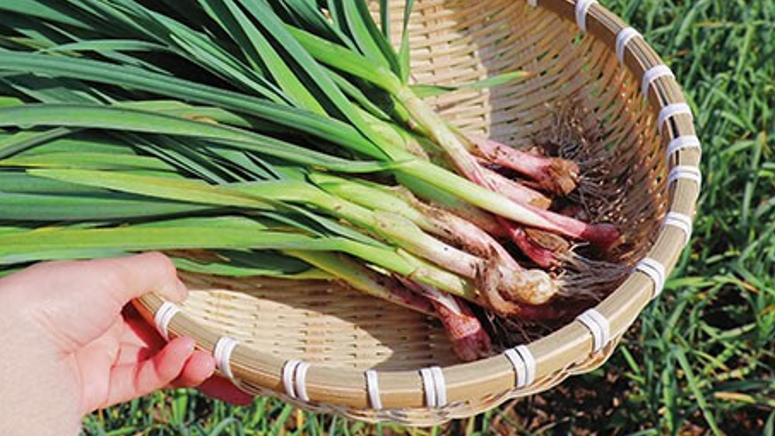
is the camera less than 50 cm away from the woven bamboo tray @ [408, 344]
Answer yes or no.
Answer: no
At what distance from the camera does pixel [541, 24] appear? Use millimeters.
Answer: I'd estimate 751 mm.
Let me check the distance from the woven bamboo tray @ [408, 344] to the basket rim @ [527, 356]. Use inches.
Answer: Straight line: 5 in.
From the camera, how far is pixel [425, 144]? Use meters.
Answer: It's 0.68 m away.
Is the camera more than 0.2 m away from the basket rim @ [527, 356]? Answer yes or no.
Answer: yes
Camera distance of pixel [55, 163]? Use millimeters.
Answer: Roughly 597 mm.
